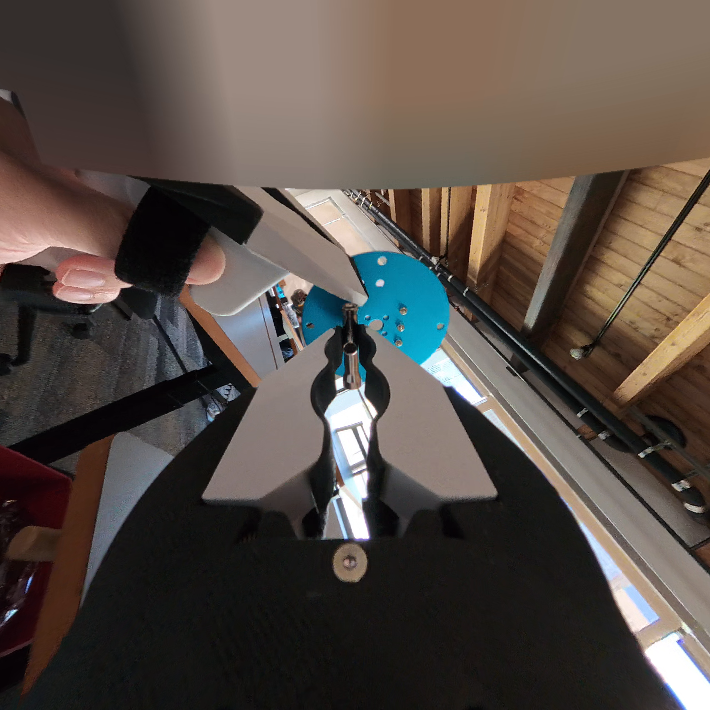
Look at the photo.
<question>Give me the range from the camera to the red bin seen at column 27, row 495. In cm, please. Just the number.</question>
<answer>69.7</answer>
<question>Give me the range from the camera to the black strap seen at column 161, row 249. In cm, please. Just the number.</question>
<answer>10.4</answer>
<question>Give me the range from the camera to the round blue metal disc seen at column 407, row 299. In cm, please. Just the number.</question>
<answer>15.5</answer>
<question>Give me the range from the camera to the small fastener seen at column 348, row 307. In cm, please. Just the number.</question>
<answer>14.3</answer>
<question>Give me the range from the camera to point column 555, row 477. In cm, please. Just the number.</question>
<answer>338.0</answer>
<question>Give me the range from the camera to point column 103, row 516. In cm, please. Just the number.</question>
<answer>27.3</answer>
